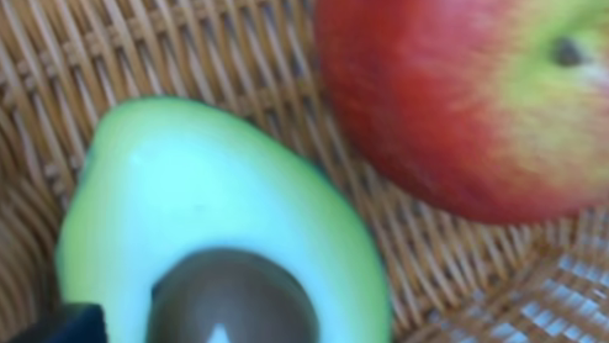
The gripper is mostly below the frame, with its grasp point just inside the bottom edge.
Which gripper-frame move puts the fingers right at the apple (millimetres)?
19 mm right; 44 mm up; 26 mm forward
